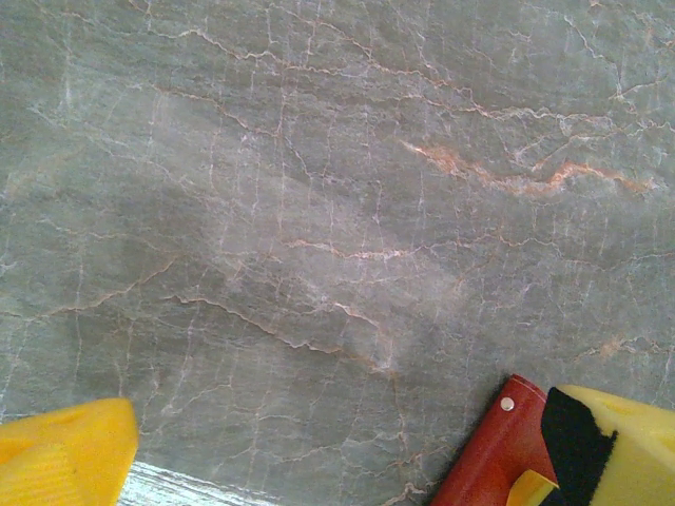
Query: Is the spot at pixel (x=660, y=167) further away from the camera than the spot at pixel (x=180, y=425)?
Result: yes
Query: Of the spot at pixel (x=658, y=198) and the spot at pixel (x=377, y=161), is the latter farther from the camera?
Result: no
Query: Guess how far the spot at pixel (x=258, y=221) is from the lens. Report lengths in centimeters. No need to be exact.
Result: 17
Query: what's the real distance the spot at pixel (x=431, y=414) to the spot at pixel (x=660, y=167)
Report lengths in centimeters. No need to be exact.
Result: 21
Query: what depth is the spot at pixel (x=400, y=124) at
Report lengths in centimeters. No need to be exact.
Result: 19
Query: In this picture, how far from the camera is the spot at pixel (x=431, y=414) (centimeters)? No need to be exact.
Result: 21
